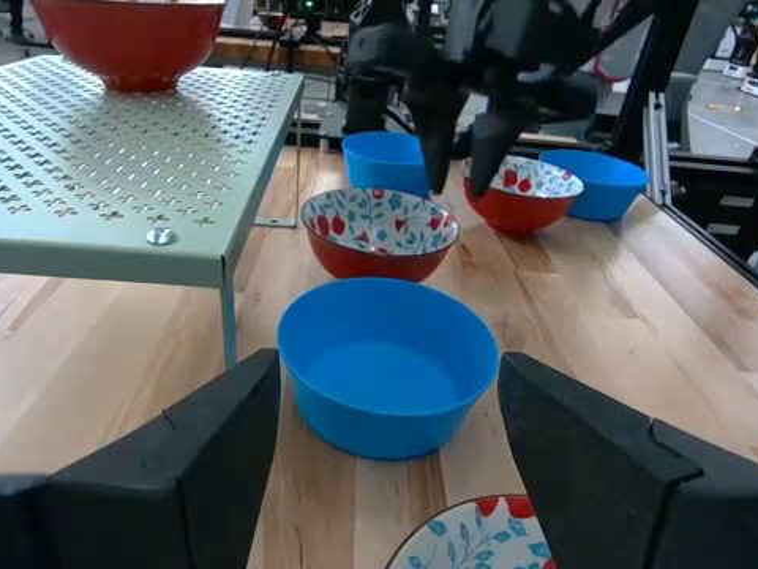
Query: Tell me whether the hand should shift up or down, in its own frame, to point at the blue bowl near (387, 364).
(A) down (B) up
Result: (A)
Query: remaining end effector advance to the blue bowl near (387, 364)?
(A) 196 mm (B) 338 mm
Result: (A)
